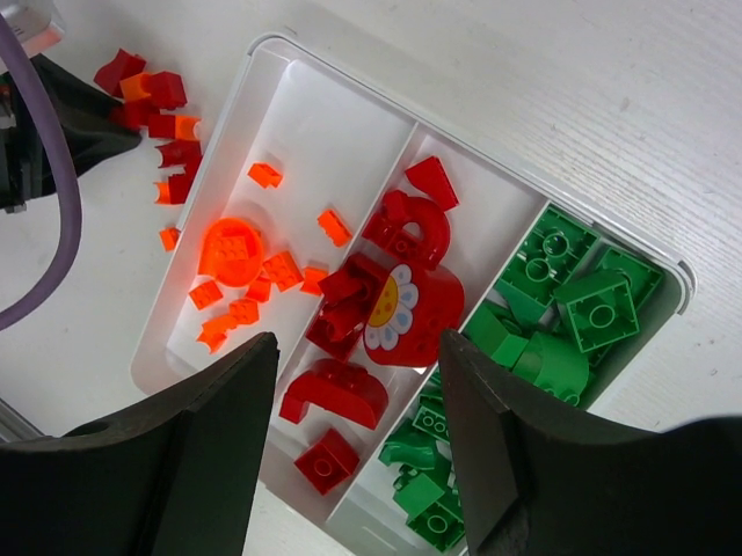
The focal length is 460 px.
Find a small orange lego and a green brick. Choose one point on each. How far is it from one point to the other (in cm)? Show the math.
Small orange lego: at (282, 269), depth ≈ 30.5 cm
Green brick: at (596, 304), depth ≈ 23.0 cm
Difference across the image ≈ 17.4 cm
Depth difference = 30.5 − 23.0 = 7.5 cm
Total distance = √(difference across the image² + depth difference²) = √(17.4² + 7.5²) = 18.9 cm
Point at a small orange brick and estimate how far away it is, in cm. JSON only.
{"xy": [206, 294], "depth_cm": 32.9}
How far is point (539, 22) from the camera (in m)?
0.251
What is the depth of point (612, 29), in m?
0.243
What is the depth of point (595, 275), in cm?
23.8
